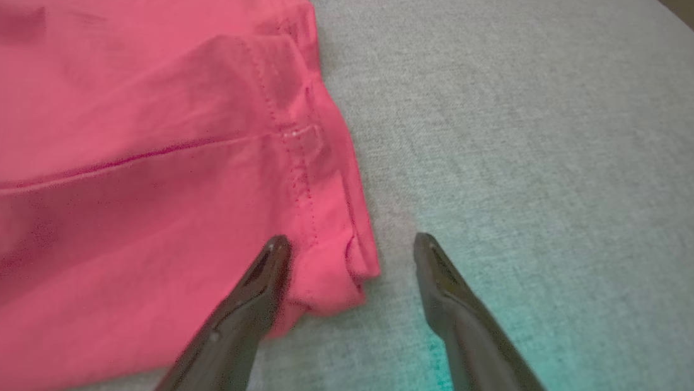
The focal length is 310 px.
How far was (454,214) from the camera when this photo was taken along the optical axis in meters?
0.114

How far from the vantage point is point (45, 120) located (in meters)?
0.115

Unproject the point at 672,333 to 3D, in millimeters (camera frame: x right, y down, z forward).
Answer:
(115, 48, 101)

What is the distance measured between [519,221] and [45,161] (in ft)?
0.542

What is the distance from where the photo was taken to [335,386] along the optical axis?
0.087 metres

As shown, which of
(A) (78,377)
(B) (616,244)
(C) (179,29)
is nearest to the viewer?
(A) (78,377)

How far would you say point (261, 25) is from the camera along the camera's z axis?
145 mm

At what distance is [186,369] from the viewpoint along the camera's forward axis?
0.195 ft

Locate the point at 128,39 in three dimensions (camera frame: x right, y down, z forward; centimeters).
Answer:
(-9.6, -6.9, 13.9)

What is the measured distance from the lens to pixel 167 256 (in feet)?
0.325

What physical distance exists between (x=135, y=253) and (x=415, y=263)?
3.63 inches

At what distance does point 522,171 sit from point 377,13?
11.5 centimetres

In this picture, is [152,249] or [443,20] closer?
[152,249]

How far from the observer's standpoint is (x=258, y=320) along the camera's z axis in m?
0.078

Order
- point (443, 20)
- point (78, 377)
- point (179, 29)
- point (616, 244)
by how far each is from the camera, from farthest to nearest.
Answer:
1. point (443, 20)
2. point (179, 29)
3. point (616, 244)
4. point (78, 377)

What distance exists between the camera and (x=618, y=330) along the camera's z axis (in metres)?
0.099

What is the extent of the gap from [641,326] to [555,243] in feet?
0.130

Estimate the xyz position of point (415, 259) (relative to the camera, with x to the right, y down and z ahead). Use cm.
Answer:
(2.2, 2.1, 10.1)

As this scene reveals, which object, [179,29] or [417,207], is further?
[179,29]

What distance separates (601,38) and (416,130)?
0.466ft

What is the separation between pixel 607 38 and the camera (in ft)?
0.596

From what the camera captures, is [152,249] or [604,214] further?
[604,214]

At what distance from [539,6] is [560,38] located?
0.032m
